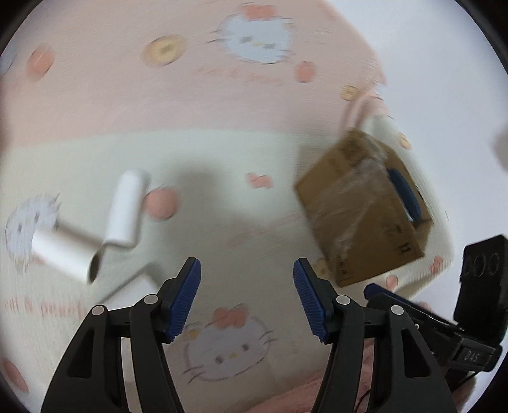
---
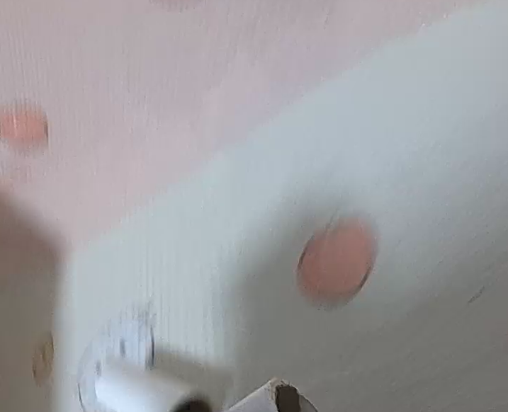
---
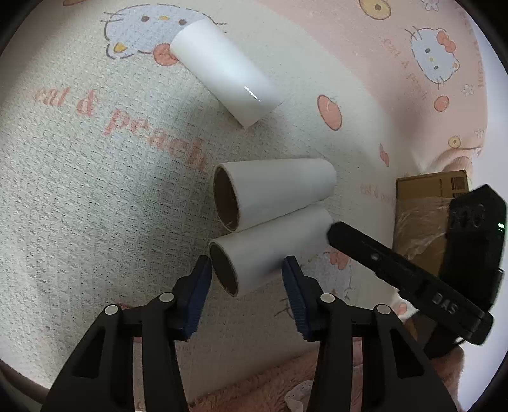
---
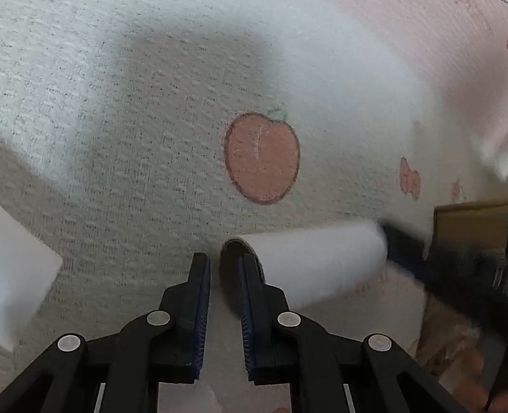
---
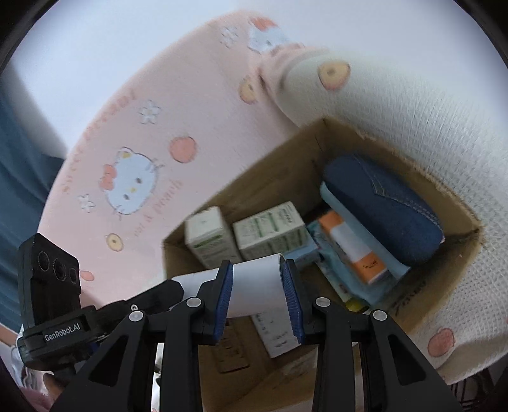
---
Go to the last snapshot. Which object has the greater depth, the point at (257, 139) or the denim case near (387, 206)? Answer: the point at (257, 139)
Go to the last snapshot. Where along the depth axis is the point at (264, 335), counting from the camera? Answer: 0.276m
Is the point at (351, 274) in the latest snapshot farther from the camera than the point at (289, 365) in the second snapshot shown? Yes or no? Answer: no
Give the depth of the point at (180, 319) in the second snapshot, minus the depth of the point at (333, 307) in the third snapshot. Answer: 0.272m
